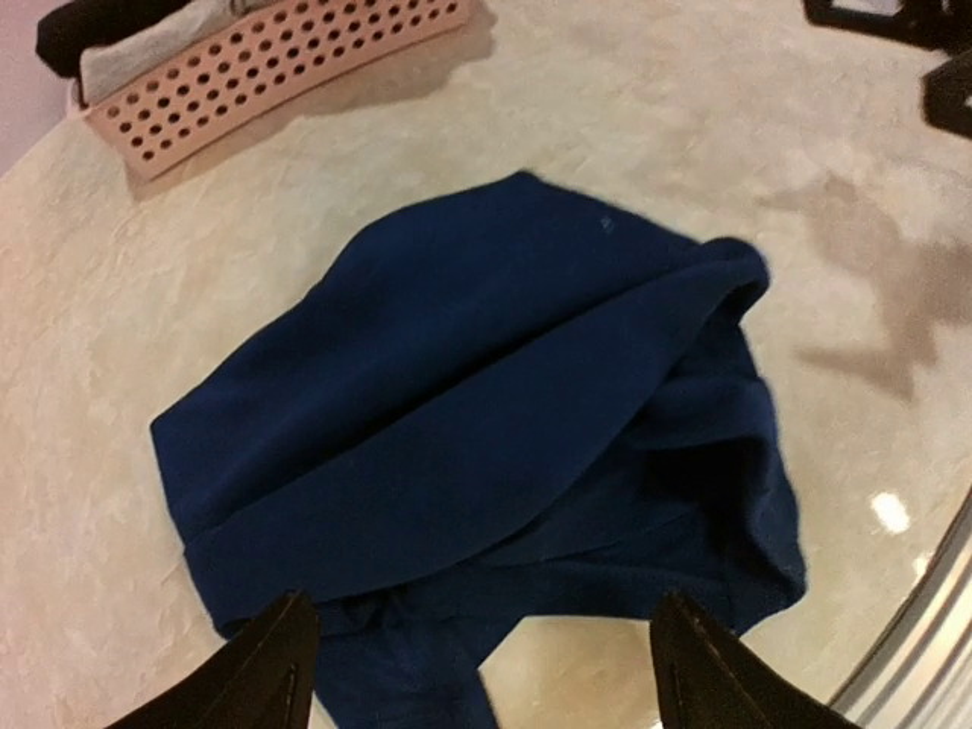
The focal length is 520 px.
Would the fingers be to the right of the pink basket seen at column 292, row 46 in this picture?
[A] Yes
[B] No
[A]
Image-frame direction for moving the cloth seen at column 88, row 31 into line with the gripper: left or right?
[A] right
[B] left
[A]
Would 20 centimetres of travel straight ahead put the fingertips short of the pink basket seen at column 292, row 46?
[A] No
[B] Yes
[B]
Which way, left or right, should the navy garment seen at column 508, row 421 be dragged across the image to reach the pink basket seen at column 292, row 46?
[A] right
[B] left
[B]
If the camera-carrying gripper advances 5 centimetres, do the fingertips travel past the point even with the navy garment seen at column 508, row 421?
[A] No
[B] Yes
[A]
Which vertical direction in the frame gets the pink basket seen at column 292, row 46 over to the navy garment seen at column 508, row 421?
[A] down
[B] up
[A]
